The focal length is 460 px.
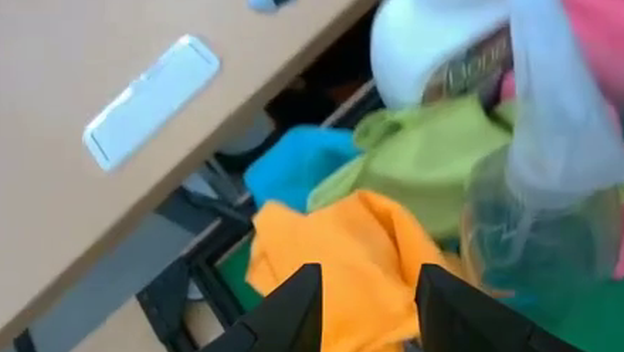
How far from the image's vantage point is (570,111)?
0.138 metres

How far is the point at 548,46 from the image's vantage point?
14.8cm

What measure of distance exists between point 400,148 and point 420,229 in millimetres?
64

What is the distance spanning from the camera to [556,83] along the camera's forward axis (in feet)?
0.465

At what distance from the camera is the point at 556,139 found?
0.468 feet

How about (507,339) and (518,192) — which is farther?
(518,192)

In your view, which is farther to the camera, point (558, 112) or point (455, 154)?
point (455, 154)

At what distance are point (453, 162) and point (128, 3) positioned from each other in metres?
0.521

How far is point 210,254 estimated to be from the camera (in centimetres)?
43.7

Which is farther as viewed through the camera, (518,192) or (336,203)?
(336,203)

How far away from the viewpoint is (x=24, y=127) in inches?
23.59

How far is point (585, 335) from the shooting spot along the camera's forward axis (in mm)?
320

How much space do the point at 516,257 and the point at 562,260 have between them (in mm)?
21

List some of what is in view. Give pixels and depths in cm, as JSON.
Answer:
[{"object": "orange towel", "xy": [346, 280], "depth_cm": 29.6}]

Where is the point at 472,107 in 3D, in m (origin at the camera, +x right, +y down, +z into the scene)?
(0.117, -0.050, 0.337)

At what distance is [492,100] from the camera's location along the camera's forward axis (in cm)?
36.5

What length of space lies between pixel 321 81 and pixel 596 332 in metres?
0.815

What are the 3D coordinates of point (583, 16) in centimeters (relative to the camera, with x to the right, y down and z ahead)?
(20.5, -12.0, 35.2)
